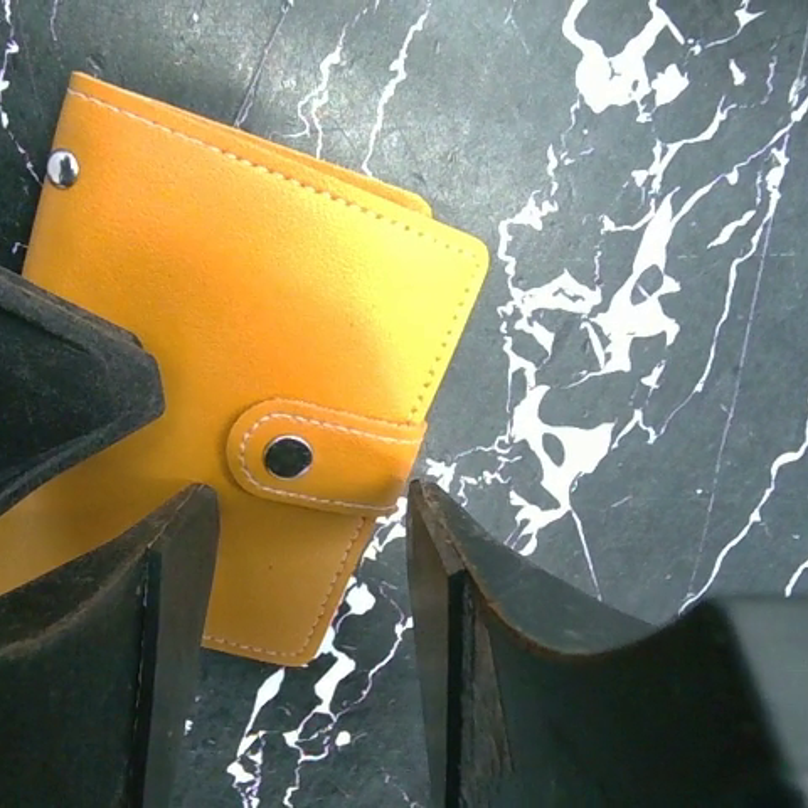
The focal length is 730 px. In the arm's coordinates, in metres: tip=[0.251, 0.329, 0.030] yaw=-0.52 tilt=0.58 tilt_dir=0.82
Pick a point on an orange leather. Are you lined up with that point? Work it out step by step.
Orange leather: pixel (281, 273)
Spot straight below the gripper: (306, 497)
Gap right in the picture ≈ -0.004 m
Gap up in the picture ≈ 0.045 m
Picture right, in the arm's axes = (cos(yaw), sin(yaw)) = (cos(-0.52), sin(-0.52)) = (0.868, -0.497)
Picture up, in the arm's axes = (-sin(yaw), cos(yaw)) = (0.497, 0.868)
Move = gap right × picture right + gap up × picture up = -0.004 × (0.868, -0.497) + 0.045 × (0.497, 0.868) = (0.019, 0.041) m
Goal = tip + move = (0.251, 0.329) + (0.019, 0.041) = (0.270, 0.370) m
Distance to move = √(0.019² + 0.041²) = 0.045 m
Lined up (within 0.02 m)? 0.045 ≥ 0.02, so no
